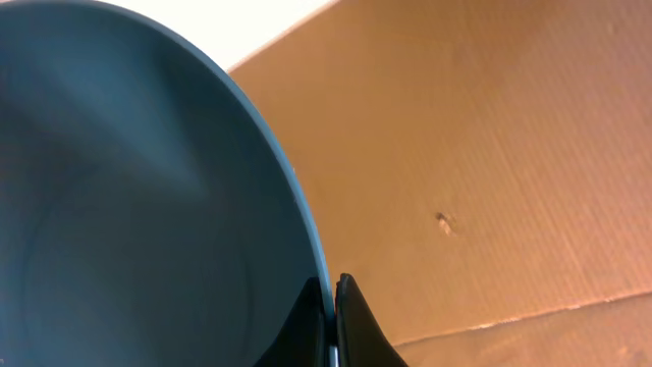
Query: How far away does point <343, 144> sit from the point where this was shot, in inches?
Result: 15.4 in
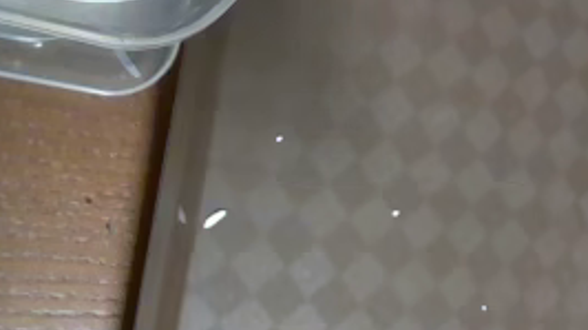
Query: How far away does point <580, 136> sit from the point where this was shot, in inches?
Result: 10.0 in
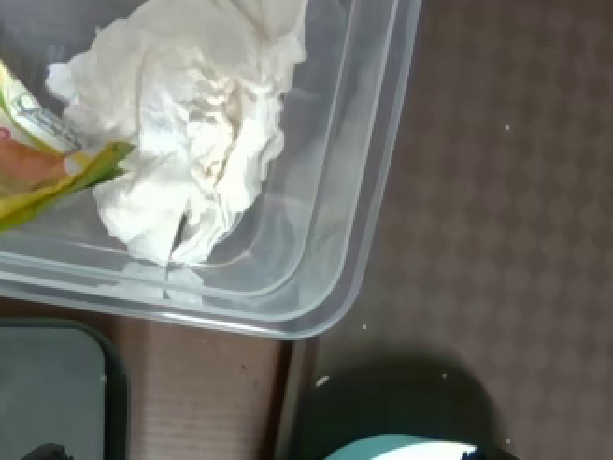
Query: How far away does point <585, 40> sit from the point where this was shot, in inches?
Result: 11.9 in
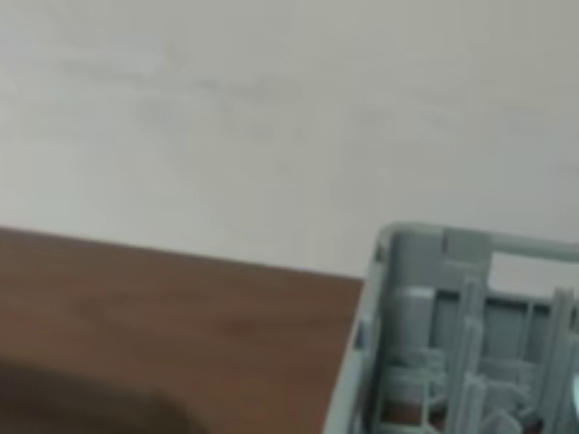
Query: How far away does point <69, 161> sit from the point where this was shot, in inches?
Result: 25.8 in
